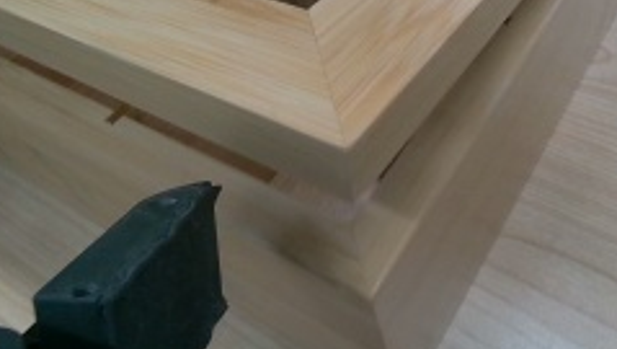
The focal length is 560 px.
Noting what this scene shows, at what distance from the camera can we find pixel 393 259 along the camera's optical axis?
0.358ft

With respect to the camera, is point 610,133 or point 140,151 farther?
point 610,133

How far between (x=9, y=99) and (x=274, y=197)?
0.106m

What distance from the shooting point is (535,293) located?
167 millimetres

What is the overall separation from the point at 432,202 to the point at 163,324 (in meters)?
0.061

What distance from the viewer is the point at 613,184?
0.182m

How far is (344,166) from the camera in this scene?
91mm

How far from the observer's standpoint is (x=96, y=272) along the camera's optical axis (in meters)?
0.069

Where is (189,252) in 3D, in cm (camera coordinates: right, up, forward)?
(-1.6, -1.1, 8.2)

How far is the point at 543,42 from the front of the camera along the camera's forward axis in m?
0.140

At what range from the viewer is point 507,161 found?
156 millimetres

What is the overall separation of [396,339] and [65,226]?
153 millimetres

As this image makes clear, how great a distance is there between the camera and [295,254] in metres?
0.099

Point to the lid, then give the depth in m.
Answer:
(101,37), 0.103 m

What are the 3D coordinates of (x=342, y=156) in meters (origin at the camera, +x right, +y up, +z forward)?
(0.006, 0.003, 0.091)

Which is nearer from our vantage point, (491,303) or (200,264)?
(200,264)

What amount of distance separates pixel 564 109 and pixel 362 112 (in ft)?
0.460
